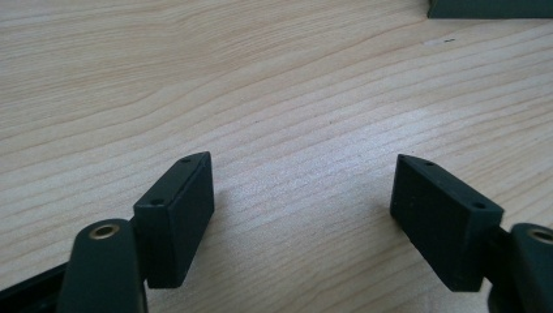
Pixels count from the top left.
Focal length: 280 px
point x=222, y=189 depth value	114mm
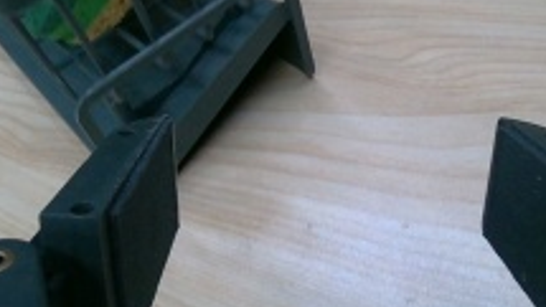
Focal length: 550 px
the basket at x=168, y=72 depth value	219mm
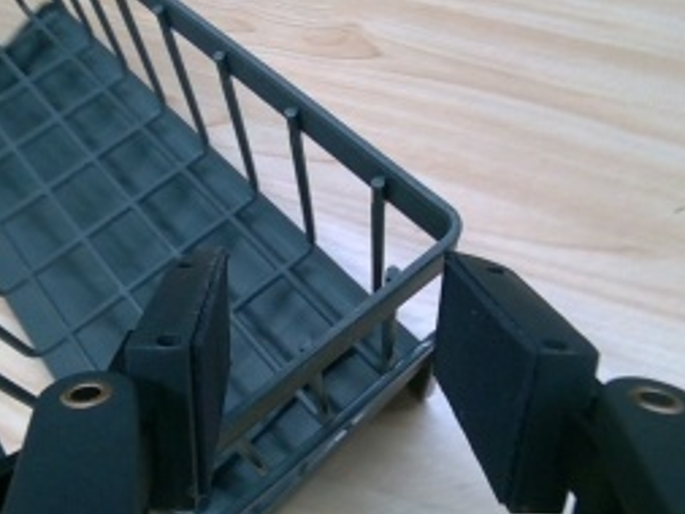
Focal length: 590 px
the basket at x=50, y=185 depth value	232mm
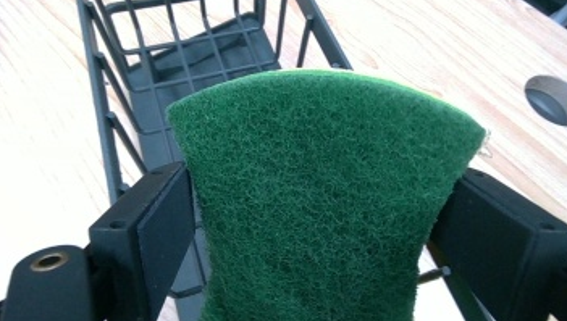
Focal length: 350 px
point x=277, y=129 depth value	83mm
